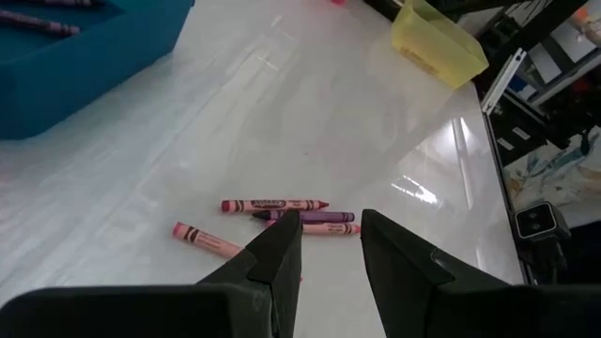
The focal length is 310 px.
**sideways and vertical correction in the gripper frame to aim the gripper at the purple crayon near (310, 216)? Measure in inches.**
Move 0.2in left and 2.4in down.

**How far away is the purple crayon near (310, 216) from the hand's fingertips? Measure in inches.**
Around 5.5in to the purple crayon near (310, 216).

